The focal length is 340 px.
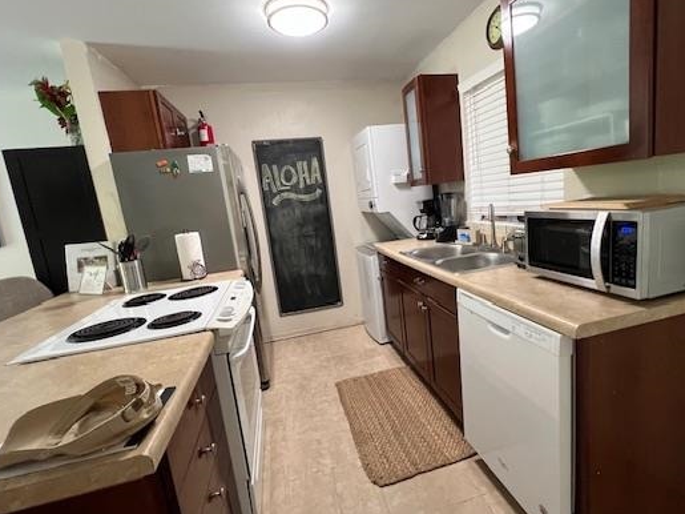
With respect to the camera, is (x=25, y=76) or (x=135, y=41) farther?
(x=25, y=76)

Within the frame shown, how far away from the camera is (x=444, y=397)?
1.94 meters

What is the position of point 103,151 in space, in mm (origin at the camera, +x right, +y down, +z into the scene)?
(-1526, -685, 2331)

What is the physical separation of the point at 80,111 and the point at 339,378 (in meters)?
2.45

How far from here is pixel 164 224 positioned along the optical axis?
2.23m

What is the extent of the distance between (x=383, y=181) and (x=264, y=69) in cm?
131

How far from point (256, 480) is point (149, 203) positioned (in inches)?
65.3

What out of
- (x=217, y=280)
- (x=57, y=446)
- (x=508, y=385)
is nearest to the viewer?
(x=57, y=446)

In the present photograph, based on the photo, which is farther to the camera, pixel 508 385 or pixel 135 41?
pixel 135 41

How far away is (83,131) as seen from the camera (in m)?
2.28

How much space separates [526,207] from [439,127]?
888mm

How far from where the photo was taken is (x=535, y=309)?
1052mm

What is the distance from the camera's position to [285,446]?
196 centimetres

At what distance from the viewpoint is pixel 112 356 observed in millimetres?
1129

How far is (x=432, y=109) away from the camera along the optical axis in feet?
7.89

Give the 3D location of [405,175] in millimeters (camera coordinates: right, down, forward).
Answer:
(529, -675, 2775)

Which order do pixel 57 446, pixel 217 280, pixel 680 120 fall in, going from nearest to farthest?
pixel 57 446 < pixel 680 120 < pixel 217 280

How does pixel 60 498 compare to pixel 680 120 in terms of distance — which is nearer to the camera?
pixel 60 498

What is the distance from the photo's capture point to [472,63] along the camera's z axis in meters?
2.20

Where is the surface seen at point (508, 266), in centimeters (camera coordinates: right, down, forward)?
(83, 5, 164)

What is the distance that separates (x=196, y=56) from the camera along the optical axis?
2474mm

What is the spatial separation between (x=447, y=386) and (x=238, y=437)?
1.10 meters

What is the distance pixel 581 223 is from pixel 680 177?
0.41 metres
